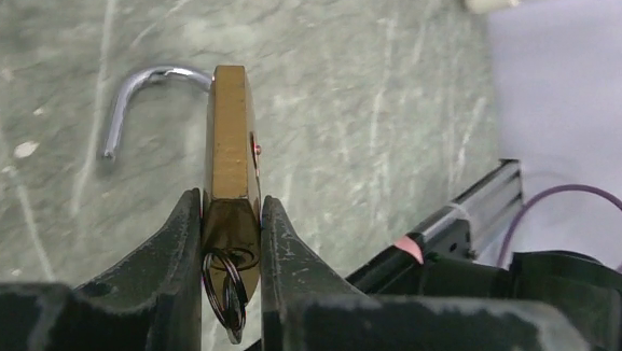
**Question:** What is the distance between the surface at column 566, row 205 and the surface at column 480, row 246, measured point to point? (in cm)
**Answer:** 16.3 cm

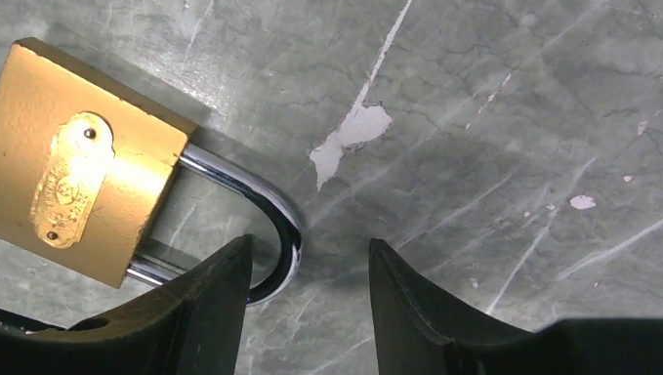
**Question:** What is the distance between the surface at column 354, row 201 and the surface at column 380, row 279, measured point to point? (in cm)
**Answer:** 3.8 cm

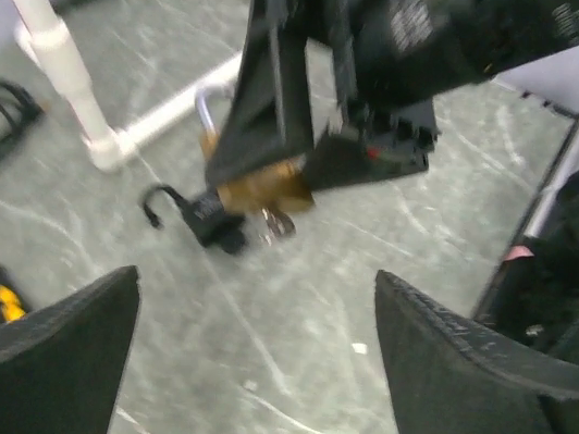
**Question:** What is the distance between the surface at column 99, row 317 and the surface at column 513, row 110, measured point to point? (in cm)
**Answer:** 63.8 cm

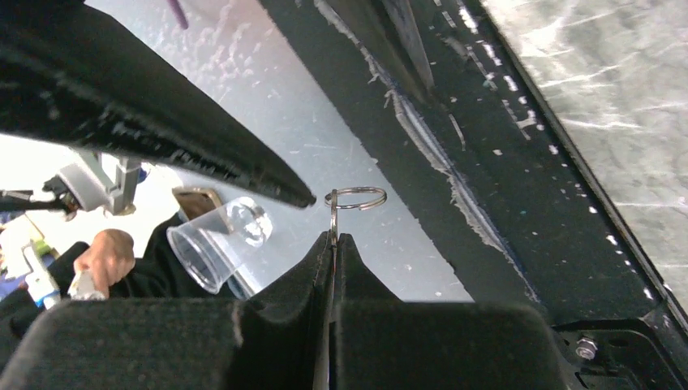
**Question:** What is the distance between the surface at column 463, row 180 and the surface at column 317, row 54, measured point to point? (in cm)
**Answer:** 13.5 cm

